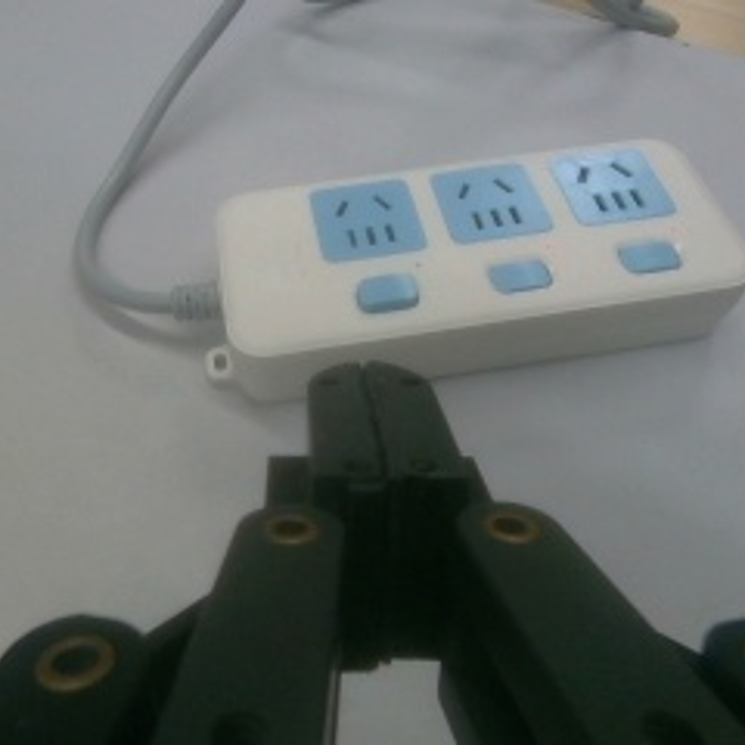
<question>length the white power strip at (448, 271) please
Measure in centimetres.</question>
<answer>roughly 17 cm</answer>
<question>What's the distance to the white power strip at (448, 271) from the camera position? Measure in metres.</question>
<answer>roughly 0.21 m</answer>
